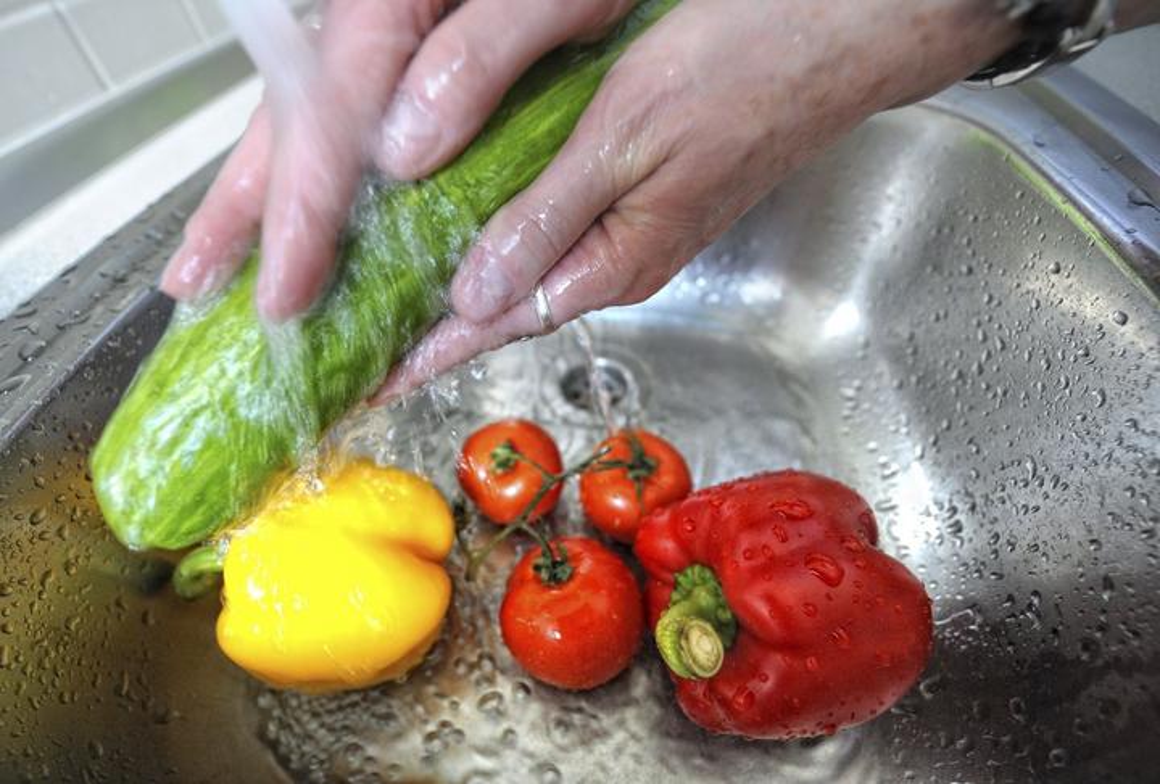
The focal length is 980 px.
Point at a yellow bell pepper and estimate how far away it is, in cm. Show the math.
Pixel: (339, 581)
Endpoints: (236, 662), (443, 501)
Apparent size = sqrt((443 - 236)**2 + (662 - 501)**2) = 262 px
Actual size ~ 8.3 cm
Depth = focal length * actual size / apparent size = 980 * 8.3 / 262 = 31.0 cm
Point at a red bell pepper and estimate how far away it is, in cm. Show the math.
Pixel: (780, 607)
Endpoints: (645, 520), (909, 688)
Apparent size = sqrt((909 - 645)**2 + (688 - 520)**2) = 313 px
Actual size ~ 9.2 cm
Depth = focal length * actual size / apparent size = 980 * 9.2 / 313 = 28.8 cm
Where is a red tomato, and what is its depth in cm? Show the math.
Pixel: (574, 617)
Endpoints: (550, 683), (598, 543)
Apparent size = sqrt((598 - 550)**2 + (683 - 543)**2) = 148 px
Actual size ~ 4.8 cm
Depth = focal length * actual size / apparent size = 980 * 4.8 / 148 = 31.8 cm
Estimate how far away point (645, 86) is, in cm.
26.5
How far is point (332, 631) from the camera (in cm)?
30.1
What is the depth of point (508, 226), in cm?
27.5
